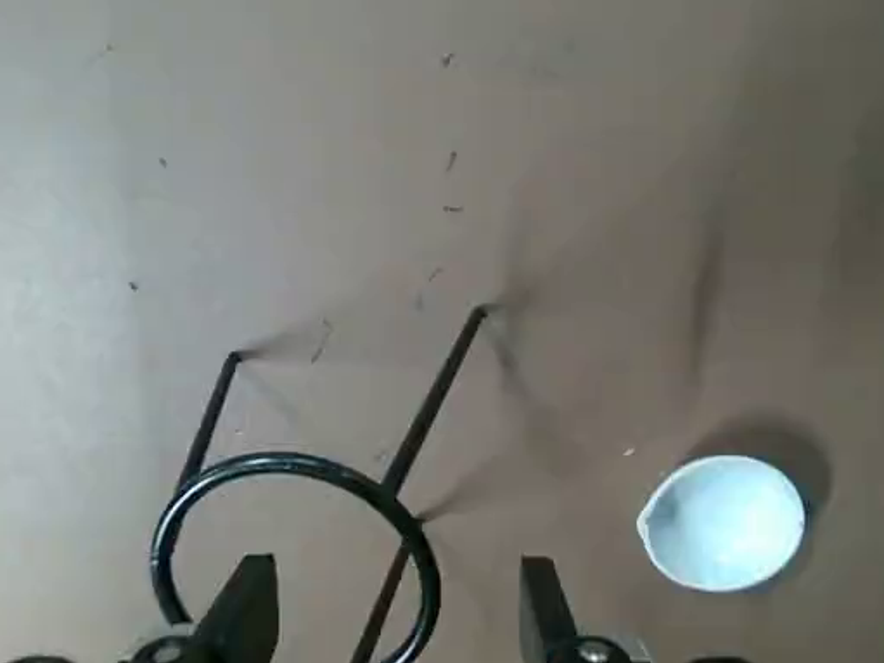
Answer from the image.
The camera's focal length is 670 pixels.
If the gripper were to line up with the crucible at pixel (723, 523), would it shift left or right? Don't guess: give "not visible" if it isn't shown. right
